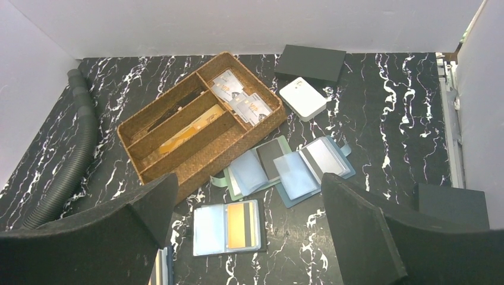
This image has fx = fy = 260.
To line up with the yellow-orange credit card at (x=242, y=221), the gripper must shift left.
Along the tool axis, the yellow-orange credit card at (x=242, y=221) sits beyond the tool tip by 0.135 meters.
